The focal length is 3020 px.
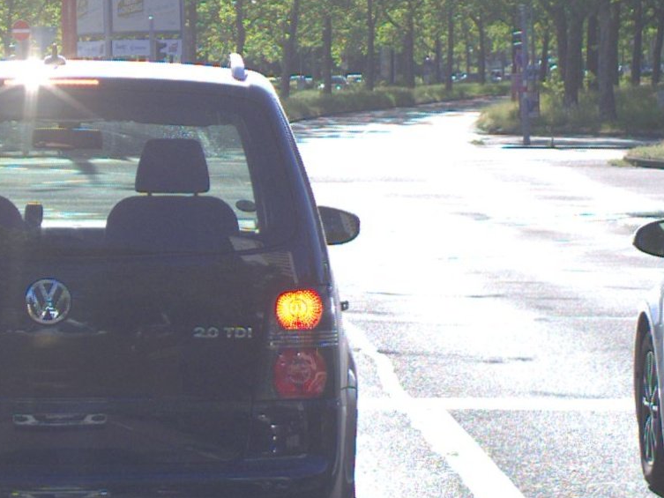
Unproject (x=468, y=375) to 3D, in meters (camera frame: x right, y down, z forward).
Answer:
(0.76, 0.69, 16.90)

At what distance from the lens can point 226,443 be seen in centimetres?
801

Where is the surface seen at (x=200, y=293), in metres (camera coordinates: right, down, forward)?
(-0.35, 0.12, 7.98)

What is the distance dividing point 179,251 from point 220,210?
17 centimetres

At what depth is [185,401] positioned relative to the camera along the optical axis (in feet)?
26.0

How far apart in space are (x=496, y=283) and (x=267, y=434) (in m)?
17.9

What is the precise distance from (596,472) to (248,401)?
187 inches

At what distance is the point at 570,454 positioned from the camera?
43.0 ft

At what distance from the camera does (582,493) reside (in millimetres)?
11856

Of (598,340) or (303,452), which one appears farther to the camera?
(598,340)

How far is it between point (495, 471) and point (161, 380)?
4.62m

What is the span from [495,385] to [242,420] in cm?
822

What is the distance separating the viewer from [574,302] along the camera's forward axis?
918 inches

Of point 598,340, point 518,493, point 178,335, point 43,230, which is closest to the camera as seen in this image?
point 178,335

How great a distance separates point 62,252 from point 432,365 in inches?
306

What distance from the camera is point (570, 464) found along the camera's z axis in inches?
506

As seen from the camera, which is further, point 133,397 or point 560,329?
point 560,329

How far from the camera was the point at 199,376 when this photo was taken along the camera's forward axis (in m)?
7.97

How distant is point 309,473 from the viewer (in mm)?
8128

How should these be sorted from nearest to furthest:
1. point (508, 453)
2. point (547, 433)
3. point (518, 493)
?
point (518, 493), point (508, 453), point (547, 433)

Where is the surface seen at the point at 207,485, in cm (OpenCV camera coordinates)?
(-32, 61, 786)

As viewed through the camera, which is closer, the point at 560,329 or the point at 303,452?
the point at 303,452

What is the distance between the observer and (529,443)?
13529mm
